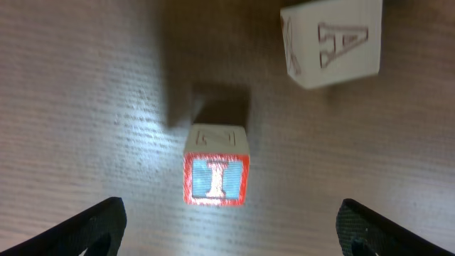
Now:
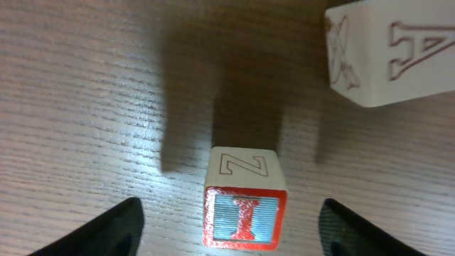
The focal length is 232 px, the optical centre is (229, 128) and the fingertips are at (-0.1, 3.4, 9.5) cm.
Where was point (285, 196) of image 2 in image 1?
[248, 160]
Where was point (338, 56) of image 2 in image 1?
[289, 48]
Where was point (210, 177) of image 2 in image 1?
[189, 147]
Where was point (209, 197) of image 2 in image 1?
[188, 162]
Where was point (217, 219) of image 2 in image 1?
[195, 180]
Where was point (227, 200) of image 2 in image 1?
[202, 164]
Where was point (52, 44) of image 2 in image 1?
[52, 38]
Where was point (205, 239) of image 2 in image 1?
[185, 197]
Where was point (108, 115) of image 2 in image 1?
[102, 99]
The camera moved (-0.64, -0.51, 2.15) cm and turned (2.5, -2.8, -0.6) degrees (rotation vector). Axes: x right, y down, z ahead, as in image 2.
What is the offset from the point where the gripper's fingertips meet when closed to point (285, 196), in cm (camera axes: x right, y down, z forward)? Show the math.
Same point in image 1: (248, 160)
Lens distortion: small
Corrected for the turn = (248, 160) rotated by (-2.5, 2.8, 0.6) degrees = (259, 171)
Disparity in x = 259 - 285 = -26 px
Pixels from centre = 259 - 229 = 30 px
Depth = (focal length * move right - pixels from centre * move ahead) / disparity = (232 * (-0.64) - 30 * 2.15) / (-26) = (-148.48 - 64.5) / (-26) = -212.98 / (-26) = 8.2 cm
Right of the camera = (x - centre x) * depth / focal length = (285 - 229) * 8.2 / 232 = 2.0 cm
Down from the camera = (y - centre y) * depth / focal length = (196 - 128) * 8.2 / 232 = 2.4 cm
From the fingertips = (right, down, depth) - fingertips = (2.0, 2.4, 8.2) - (-0.1, 3.4, 9.5) = (2.1, -1.0, -1.3) cm
Between the fingers? maybe
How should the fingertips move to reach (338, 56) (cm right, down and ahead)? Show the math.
Same point in image 1: (289, 48)
Lens distortion: small
Corrected for the turn = (289, 48) rotated by (-2.5, 2.8, 0.6) degrees = (301, 59)
Disparity in x = 301 - 338 = -37 px
Pixels from centre = 301 - 229 = 72 px
Depth = (focal length * move right - pixels from centre * move ahead) / disparity = (232 * (-0.64) - 72 * 2.15) / (-37) = (-148.48 - 154.8) / (-37) = -303.28 / (-37) = 8.2 cm
Right of the camera = (x - centre x) * depth / focal length = (338 - 229) * 8.2 / 232 = 3.9 cm
Down from the camera = (y - centre y) * depth / focal length = (56 - 128) * 8.2 / 232 = -2.5 cm
From the fingertips = (right, down, depth) - fingertips = (3.9, -2.5, 8.2) - (-0.1, 3.4, 9.5) = (4.0, -5.9, -1.3) cm
Between the fingers? no
